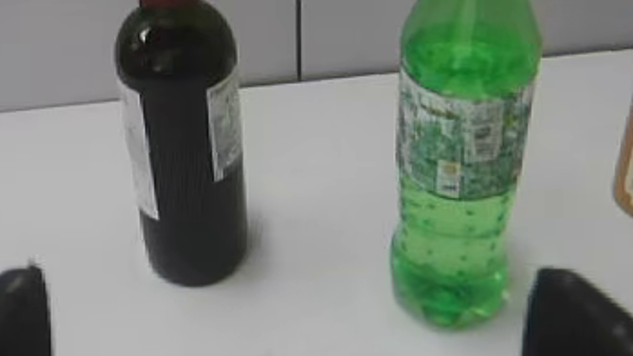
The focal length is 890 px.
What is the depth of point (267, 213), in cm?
52.3
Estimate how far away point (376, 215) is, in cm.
51.9
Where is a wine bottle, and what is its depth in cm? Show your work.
Position in the image: (178, 115)
Opposite edges: (118, 79), (237, 71)
Apparent size = sqrt((237 - 118)**2 + (79 - 71)**2) = 119 px
True size ~ 5.6 cm
Depth = focal length * true size / apparent size = 890 * 5.6 / 119 = 41.9 cm
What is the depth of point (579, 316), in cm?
10.3
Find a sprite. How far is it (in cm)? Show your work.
Position in the image: (463, 115)
Opposite edges: (398, 95), (532, 103)
Apparent size = sqrt((532 - 398)**2 + (103 - 95)**2) = 134 px
True size ~ 5.6 cm
Depth = focal length * true size / apparent size = 890 * 5.6 / 134 = 37.2 cm
